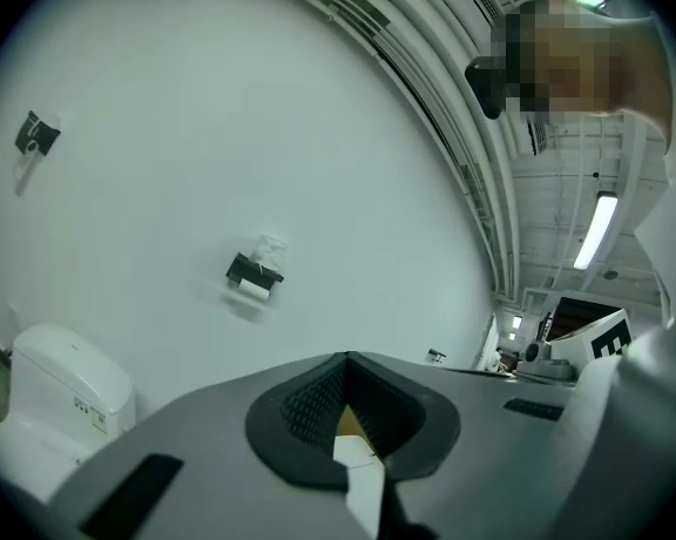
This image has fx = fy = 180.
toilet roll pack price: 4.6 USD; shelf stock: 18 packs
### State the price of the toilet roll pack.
The toilet roll pack costs 4.6 USD.

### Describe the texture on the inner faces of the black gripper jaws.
A bumpy, grid-like texture

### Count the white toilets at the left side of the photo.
There is one white toilet.

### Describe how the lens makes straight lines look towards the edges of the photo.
Curved, with fisheye distortion

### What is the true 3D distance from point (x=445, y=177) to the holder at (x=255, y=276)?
1632 millimetres

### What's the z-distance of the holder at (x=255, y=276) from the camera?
530 millimetres

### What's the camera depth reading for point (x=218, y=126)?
443 millimetres

